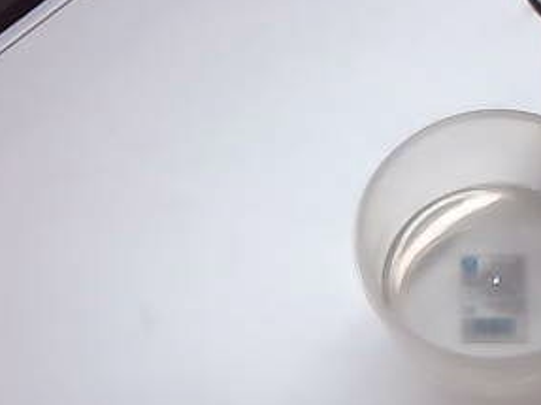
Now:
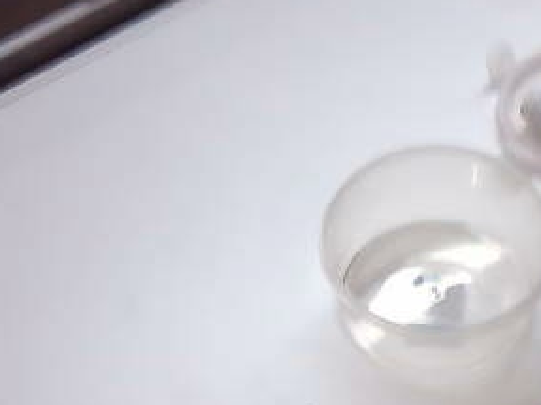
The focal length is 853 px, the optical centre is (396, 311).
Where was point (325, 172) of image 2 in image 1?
[351, 130]
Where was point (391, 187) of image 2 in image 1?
[432, 156]
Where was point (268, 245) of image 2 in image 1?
[294, 230]
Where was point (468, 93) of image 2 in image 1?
[514, 10]
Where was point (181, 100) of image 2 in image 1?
[176, 49]
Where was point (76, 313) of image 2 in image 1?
[87, 330]
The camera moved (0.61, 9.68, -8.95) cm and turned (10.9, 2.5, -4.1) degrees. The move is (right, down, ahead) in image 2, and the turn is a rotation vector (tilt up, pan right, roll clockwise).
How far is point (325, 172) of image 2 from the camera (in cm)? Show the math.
In image 1: (351, 130)
Lens distortion: small
Corrected for the turn = (351, 130) rotated by (-10.9, -2.5, 4.1) degrees = (322, 291)
Shift in y = 291 - 172 = 119 px
Pixels from centre = 291 - 311 = -20 px
Depth = (focal length * move down - pixels from centre * move ahead) / shift = (853 * 9.68 - (-20) * (-8.95)) / 119 = (8257.04 - 179) / 119 = 8078.04 / 119 = 67.9 cm
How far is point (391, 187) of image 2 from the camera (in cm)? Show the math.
In image 1: (432, 156)
Lens distortion: small
Corrected for the turn = (432, 156) rotated by (-10.9, -2.5, 4.1) degrees = (399, 321)
Shift in y = 321 - 187 = 134 px
Pixels from centre = 321 - 311 = 10 px
Depth = (focal length * move down - pixels from centre * move ahead) / shift = (853 * 9.68 - 10 * (-8.95)) / 134 = (8257.04 - (-89.5)) / 134 = 8346.54 / 134 = 62.3 cm
